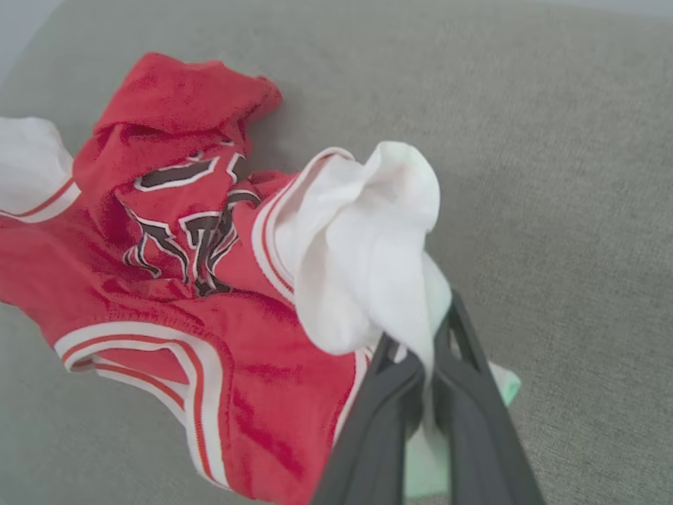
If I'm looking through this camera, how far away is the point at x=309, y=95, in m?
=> 0.331 m
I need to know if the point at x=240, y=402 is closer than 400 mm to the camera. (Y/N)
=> Y
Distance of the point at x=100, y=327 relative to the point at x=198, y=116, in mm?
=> 125 mm
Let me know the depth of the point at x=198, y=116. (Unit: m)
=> 0.272 m
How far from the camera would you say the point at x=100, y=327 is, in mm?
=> 235 mm
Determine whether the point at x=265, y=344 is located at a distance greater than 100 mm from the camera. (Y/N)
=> Y
